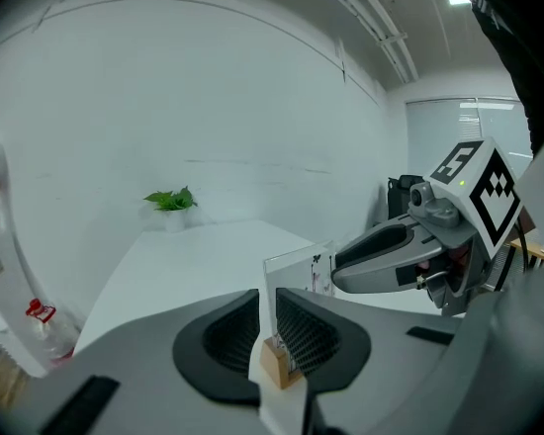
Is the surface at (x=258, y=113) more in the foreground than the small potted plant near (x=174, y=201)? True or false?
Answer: False
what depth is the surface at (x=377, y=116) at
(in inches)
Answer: Roughly 55.3 inches.
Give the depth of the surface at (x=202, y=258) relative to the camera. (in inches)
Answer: That's 14.8 inches.
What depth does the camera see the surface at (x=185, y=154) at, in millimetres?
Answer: 576 millimetres from the camera.
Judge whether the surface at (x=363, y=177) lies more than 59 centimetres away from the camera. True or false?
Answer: True
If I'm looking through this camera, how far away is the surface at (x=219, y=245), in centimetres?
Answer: 46.8 centimetres from the camera.
